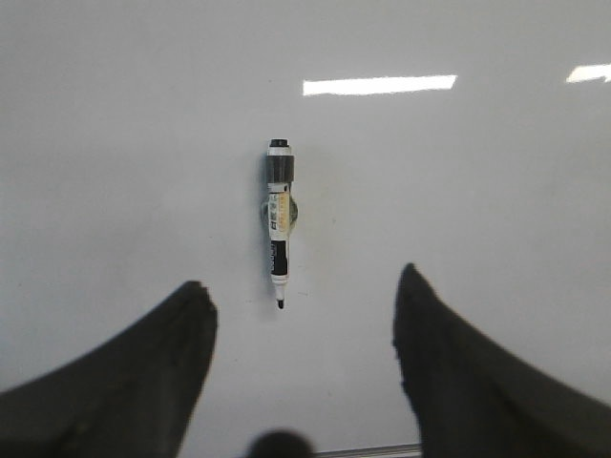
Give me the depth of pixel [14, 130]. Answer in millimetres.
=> 366 mm.
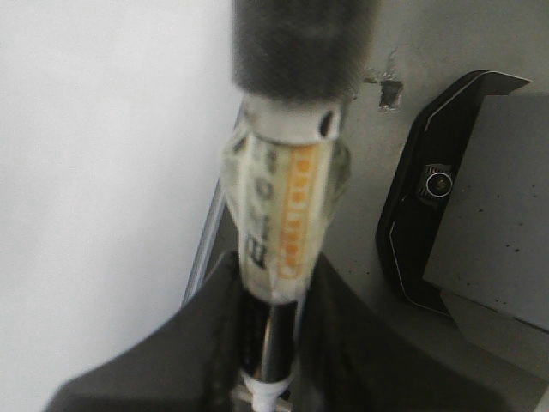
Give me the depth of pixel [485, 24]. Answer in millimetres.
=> 983 mm.
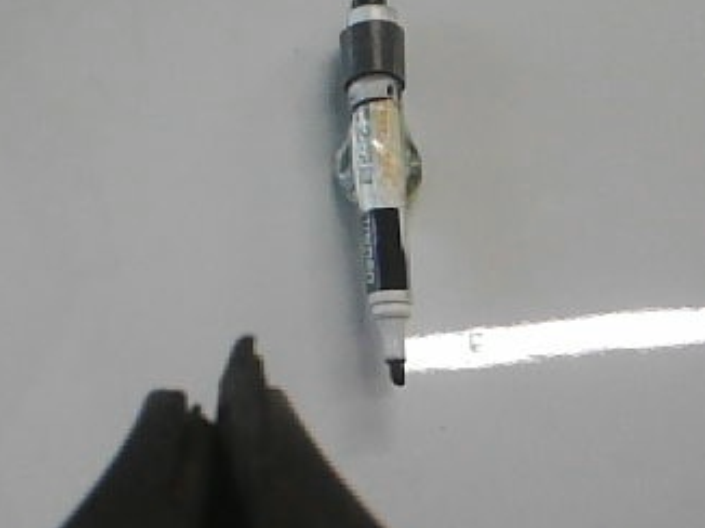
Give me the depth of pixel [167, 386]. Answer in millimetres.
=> 371 mm.
